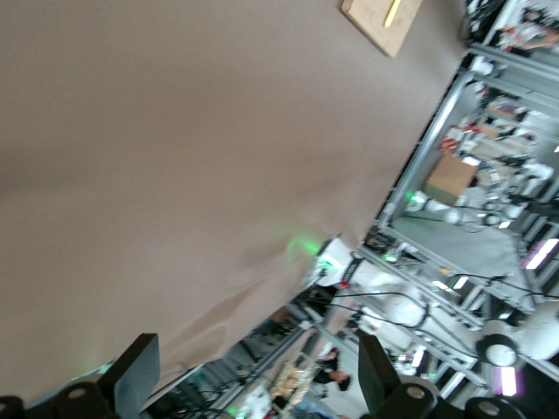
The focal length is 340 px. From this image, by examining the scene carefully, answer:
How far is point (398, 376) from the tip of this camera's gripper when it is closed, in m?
0.07

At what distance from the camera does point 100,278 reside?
1.437ft

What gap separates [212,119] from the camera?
45.1 centimetres

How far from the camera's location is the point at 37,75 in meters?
0.26

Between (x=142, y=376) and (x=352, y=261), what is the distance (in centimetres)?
126.6

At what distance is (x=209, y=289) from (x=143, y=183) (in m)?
0.36

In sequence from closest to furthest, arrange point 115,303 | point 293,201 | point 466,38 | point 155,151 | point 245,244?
point 155,151 < point 115,303 < point 245,244 < point 293,201 < point 466,38

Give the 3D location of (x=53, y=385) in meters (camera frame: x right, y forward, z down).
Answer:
(-0.323, 0.474, 0.243)

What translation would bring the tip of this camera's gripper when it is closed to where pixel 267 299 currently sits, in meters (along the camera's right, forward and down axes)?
(-0.037, 0.947, 0.222)

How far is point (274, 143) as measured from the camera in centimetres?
61.5

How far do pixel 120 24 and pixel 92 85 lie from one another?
59 millimetres

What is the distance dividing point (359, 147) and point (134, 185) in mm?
789

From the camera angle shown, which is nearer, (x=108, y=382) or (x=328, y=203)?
(x=108, y=382)

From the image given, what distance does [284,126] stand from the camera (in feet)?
2.01

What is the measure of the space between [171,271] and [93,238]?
185 mm

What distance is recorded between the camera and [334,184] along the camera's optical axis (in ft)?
3.40

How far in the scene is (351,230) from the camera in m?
1.64

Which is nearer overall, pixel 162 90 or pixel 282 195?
pixel 162 90

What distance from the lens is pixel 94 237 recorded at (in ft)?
1.29

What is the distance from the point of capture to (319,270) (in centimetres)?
133.8

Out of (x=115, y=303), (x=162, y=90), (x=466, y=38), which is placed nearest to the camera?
(x=162, y=90)

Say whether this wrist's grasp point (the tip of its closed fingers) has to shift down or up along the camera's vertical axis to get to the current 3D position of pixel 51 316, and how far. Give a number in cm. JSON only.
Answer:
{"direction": "down", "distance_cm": 6.2}

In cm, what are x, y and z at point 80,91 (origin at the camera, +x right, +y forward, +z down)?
(-17.8, 29.6, -10.8)

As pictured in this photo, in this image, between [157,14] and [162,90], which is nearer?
[157,14]

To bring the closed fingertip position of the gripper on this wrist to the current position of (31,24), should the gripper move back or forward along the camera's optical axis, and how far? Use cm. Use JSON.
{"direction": "forward", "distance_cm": 8.1}

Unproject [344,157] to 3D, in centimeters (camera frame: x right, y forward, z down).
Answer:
(18.1, 98.1, -16.1)

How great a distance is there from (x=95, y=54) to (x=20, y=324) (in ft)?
1.00
